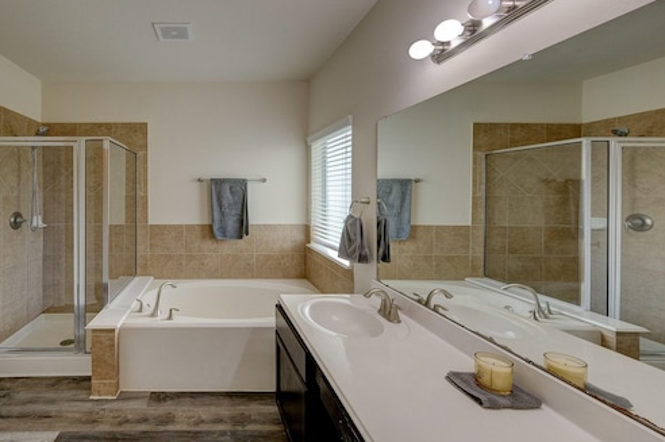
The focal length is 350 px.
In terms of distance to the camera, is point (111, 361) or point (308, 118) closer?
point (111, 361)

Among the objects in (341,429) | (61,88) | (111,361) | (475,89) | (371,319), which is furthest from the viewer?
(61,88)

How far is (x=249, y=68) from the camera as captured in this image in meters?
3.00

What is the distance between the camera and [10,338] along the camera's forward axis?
2.47 meters

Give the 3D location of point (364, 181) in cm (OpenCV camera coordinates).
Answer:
(19, -26, 230)

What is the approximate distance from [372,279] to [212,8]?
6.31 ft

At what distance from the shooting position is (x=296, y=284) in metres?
3.37

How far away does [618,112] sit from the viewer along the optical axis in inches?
37.2

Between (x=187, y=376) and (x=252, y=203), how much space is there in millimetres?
1674

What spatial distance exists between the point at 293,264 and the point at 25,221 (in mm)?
2343

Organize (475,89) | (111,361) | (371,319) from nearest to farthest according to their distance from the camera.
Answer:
(475,89) < (371,319) < (111,361)

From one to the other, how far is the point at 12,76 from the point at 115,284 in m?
1.99

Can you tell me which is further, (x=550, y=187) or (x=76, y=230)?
(x=76, y=230)

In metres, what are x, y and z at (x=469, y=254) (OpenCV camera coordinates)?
(0.53, 0.13, 1.48)

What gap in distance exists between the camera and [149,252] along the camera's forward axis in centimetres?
329

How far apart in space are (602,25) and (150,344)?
8.84 feet

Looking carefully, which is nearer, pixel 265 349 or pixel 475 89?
pixel 475 89

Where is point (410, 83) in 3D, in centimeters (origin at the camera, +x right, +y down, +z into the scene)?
(37, -70, 178)

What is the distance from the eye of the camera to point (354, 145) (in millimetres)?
2429

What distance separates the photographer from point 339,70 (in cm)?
266

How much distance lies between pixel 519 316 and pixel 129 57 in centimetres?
313

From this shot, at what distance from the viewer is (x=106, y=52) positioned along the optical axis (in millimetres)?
2508

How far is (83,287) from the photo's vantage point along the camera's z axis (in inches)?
97.3
